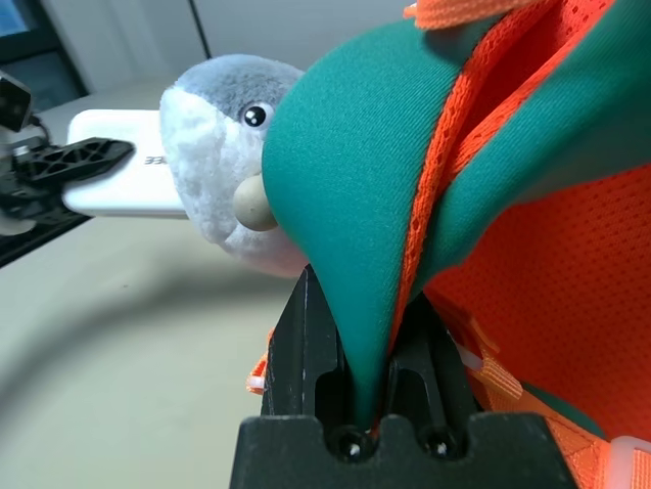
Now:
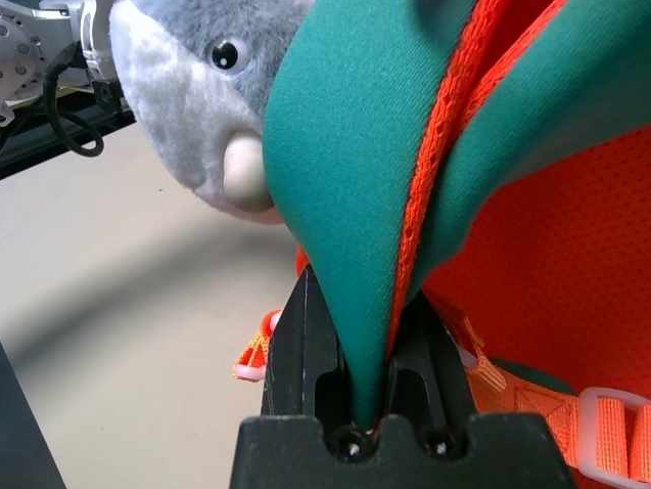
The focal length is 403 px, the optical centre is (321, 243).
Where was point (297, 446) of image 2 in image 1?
on the gripper
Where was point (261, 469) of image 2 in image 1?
on the gripper
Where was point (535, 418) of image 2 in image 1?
on the gripper
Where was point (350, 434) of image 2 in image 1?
on the gripper
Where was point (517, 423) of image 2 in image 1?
on the gripper
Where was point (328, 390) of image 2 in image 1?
on the gripper
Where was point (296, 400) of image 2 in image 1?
on the gripper
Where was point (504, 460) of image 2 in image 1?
on the gripper
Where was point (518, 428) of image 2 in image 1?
on the gripper
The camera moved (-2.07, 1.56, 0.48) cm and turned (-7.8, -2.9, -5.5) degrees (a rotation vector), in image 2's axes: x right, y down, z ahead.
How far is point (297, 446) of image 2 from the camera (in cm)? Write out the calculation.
Same point in image 1: it moves with the camera, so can't triangulate
Depth by eye ≈ 6.1 cm
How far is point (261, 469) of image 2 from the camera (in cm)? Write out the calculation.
Same point in image 1: it moves with the camera, so can't triangulate
Depth by eye ≈ 5.8 cm
